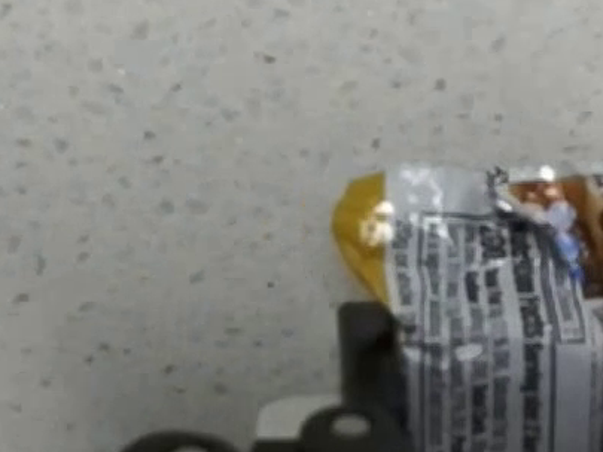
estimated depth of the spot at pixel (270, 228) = 219 millimeters
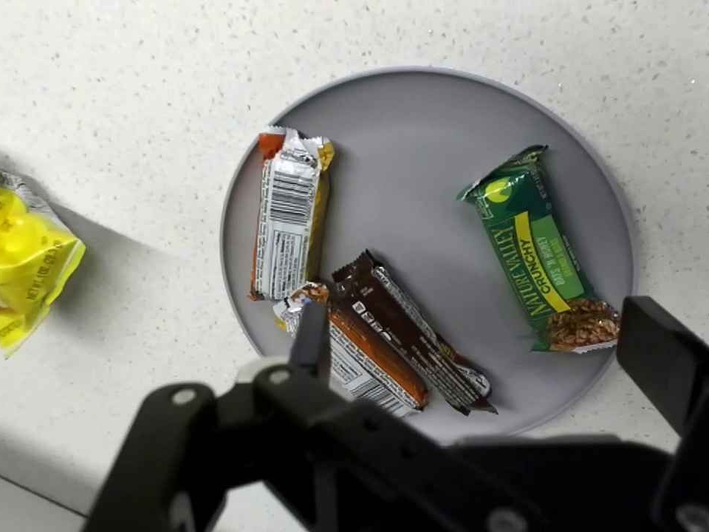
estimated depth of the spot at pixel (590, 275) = 323 millimeters
